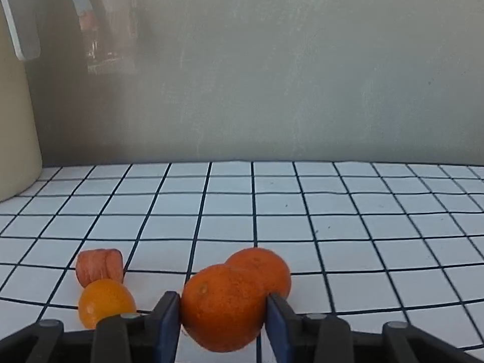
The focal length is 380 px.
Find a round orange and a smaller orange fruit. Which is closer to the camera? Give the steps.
Round orange: pixel (222, 306), depth: about 13.5 cm
Smaller orange fruit: pixel (105, 297), depth: about 20.0 cm
Compare the depths: 13.5 < 20.0
Closer to the camera: round orange
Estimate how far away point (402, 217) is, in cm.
31.9
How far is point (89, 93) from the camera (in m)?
0.437
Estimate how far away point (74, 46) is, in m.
0.408
